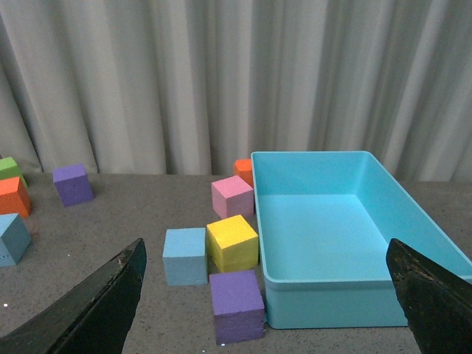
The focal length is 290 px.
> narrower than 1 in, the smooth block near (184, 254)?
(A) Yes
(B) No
(B)
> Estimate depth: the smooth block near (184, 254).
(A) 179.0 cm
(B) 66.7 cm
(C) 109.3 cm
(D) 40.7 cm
(D)
